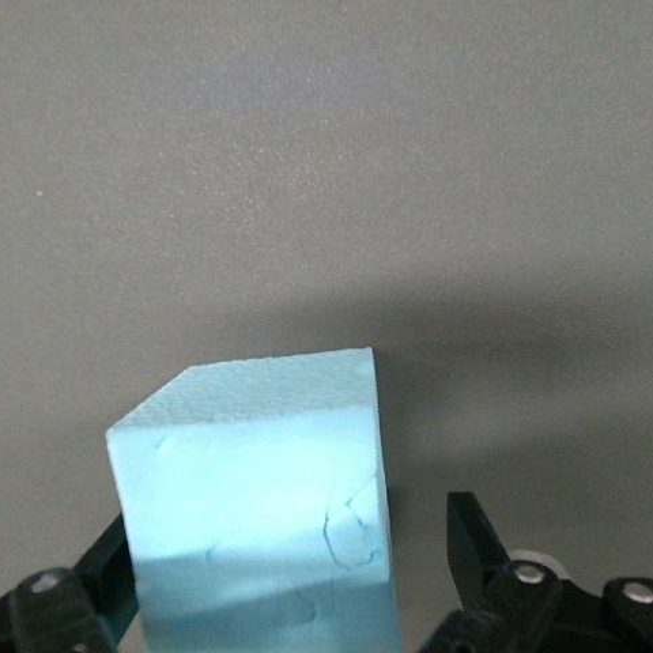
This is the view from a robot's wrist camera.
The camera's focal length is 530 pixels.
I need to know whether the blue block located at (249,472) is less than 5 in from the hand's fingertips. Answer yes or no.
Yes.
